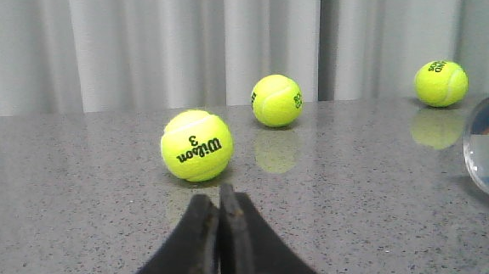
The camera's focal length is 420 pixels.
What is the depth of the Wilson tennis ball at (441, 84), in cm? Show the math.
Real size ≈ 6.4 cm
Endpoints: (441, 60), (441, 106)
Size in the image = 106 - 60 = 46 px
Depth = focal length × real size / size in the image = 420 × 6.4 / 46 = 58.4 cm
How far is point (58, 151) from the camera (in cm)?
49.9
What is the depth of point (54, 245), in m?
0.306
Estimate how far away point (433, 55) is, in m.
0.663
